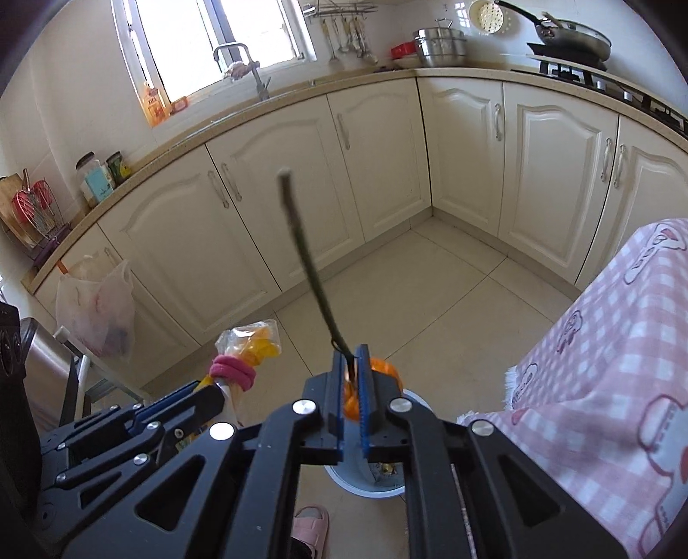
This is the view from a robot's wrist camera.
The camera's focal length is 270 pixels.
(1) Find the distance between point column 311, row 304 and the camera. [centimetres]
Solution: It's roughly 111.2 cm from the lens.
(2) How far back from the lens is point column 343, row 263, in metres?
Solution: 1.189 m or so.
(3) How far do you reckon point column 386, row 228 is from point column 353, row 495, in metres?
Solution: Close to 1.082 m.
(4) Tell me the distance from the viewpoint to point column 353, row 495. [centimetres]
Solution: Point column 353, row 495 sits about 58.1 cm away.
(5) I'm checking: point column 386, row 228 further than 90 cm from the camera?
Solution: yes
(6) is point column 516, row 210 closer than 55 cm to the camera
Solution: no
